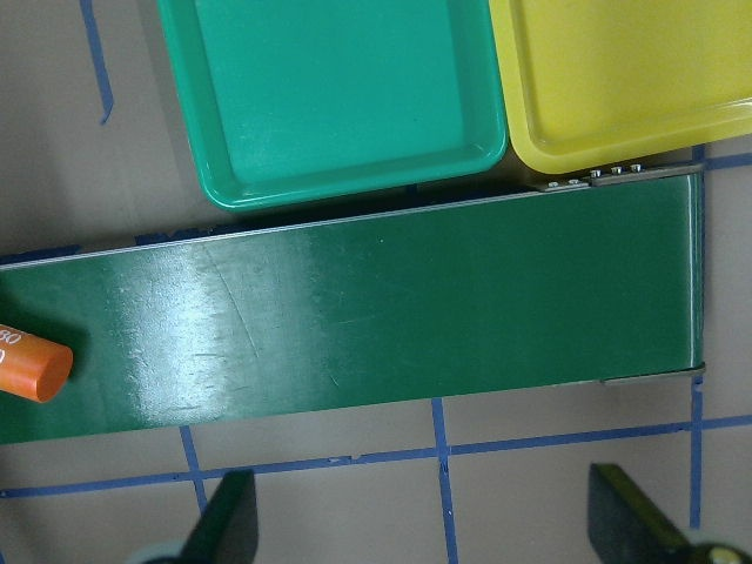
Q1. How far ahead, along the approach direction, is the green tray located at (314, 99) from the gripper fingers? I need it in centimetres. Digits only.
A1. 30.8

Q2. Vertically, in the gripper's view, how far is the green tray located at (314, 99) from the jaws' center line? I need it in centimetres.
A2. up by 17.4

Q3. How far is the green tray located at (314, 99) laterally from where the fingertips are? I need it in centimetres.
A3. left by 6.5

